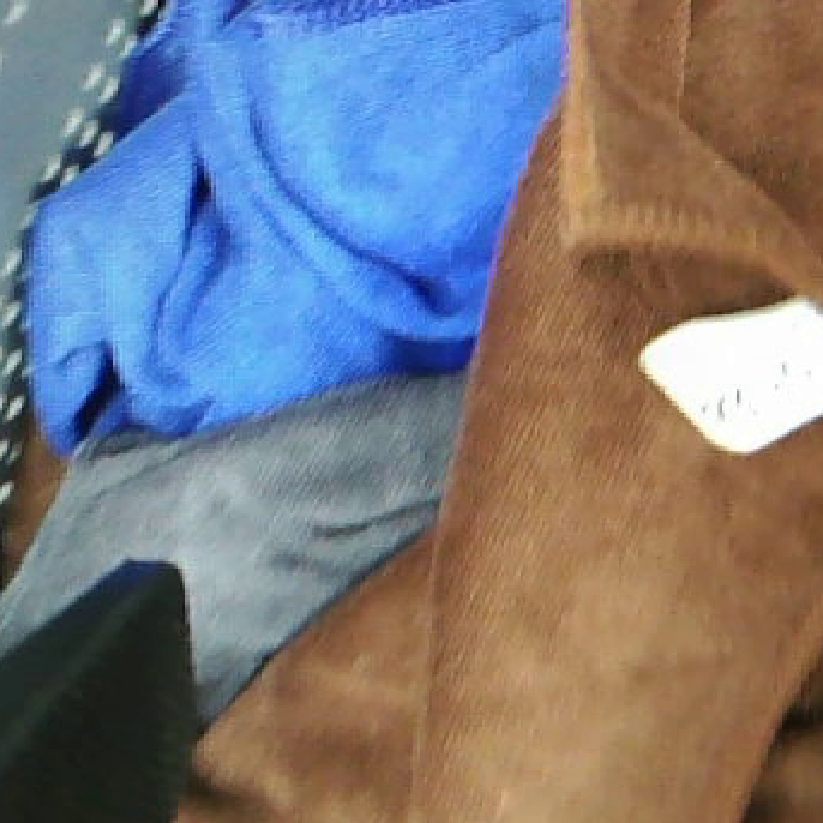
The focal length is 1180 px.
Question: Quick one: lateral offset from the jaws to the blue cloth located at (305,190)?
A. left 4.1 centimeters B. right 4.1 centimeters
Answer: A. left 4.1 centimeters

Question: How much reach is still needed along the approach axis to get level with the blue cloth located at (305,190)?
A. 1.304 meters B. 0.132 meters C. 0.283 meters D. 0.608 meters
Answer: B. 0.132 meters

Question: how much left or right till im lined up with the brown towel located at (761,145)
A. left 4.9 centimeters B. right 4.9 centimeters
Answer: B. right 4.9 centimeters

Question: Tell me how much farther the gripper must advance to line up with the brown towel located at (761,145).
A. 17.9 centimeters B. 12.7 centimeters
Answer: B. 12.7 centimeters

